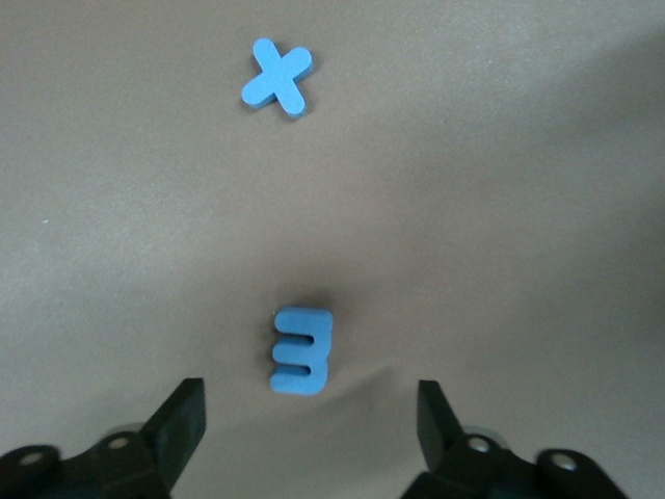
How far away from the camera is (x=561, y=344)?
174 millimetres

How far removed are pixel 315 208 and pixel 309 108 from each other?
0.128ft

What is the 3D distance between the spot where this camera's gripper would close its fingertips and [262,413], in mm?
29

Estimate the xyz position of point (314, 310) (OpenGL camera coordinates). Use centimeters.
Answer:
(-0.9, -2.3, -16.8)

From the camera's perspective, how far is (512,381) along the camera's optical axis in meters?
0.176

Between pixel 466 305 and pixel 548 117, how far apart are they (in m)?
0.081

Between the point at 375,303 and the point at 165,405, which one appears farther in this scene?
the point at 375,303

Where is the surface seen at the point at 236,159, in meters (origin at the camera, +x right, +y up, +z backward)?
(-0.040, 0.038, -0.161)

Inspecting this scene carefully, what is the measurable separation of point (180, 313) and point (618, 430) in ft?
0.663

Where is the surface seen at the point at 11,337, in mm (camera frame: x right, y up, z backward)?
(-141, -36, -174)

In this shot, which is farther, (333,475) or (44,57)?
(333,475)

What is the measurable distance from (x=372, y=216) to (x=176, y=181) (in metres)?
0.081

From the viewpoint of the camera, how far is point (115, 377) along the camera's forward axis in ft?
0.580

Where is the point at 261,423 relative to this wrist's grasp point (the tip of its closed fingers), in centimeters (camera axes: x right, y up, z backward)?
(-2.3, -1.4, -1.6)

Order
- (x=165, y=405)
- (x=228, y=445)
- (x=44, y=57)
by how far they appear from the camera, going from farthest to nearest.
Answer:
(x=228, y=445) → (x=44, y=57) → (x=165, y=405)

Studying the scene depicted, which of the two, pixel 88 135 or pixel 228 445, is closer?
pixel 88 135

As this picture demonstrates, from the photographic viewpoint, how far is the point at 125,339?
6.84 inches

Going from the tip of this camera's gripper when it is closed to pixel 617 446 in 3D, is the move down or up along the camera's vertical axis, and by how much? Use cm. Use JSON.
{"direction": "down", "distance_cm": 2.5}

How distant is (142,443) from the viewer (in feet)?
0.355

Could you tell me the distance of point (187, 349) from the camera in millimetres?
174

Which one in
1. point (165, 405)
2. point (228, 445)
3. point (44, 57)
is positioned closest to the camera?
point (165, 405)

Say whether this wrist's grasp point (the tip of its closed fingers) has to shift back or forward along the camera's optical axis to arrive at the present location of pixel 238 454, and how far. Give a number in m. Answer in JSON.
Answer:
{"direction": "forward", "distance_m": 0.019}

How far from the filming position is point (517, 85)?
0.509ft

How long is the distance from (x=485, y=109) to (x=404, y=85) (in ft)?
0.109

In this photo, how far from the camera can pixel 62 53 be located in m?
0.154

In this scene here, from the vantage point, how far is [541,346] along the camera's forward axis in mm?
174

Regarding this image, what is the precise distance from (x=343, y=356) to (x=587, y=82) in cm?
14.7
